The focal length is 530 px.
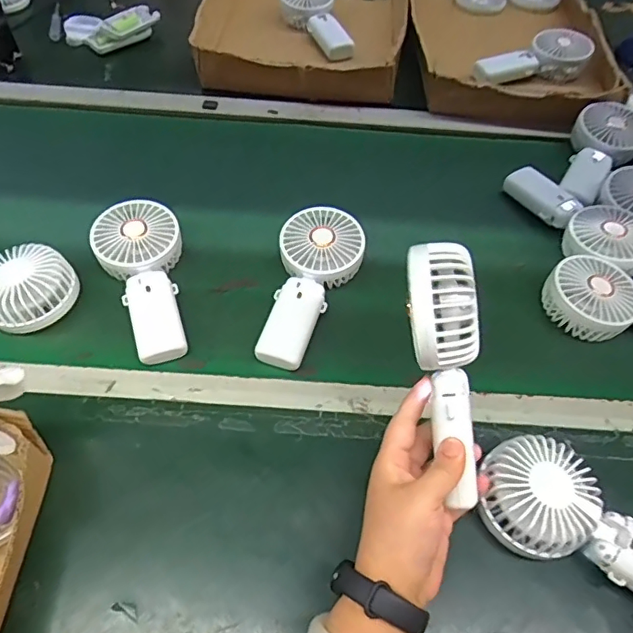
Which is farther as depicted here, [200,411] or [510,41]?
[510,41]

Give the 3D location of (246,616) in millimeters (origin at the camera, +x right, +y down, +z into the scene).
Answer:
(-50, 215, 378)

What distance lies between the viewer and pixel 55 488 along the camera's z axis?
1.368 ft

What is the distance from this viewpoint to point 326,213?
56.6 cm

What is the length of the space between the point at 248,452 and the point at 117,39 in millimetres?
665

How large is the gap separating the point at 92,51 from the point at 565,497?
0.84 m

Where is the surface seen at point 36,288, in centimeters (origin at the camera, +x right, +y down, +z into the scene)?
(-26.2, -2.6, 49.3)

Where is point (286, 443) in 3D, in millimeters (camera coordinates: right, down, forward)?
(-26, 108, 449)

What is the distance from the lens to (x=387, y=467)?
363mm

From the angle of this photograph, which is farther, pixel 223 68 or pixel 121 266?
pixel 223 68

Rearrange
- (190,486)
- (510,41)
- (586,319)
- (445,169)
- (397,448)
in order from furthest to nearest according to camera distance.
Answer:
(510,41) → (445,169) → (586,319) → (190,486) → (397,448)

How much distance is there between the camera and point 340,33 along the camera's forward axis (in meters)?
0.79

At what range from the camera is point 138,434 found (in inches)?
17.47

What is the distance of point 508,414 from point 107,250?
0.41 m

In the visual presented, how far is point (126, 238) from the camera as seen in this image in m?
0.53

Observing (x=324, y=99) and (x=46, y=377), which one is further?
(x=324, y=99)

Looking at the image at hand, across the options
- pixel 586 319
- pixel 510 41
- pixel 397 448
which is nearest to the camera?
pixel 397 448

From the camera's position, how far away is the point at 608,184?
616 millimetres

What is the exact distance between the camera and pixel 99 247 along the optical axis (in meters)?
0.53

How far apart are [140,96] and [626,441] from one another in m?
0.70

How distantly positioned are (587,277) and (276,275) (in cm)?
31.5

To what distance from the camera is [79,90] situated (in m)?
0.72

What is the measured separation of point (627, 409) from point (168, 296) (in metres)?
0.45
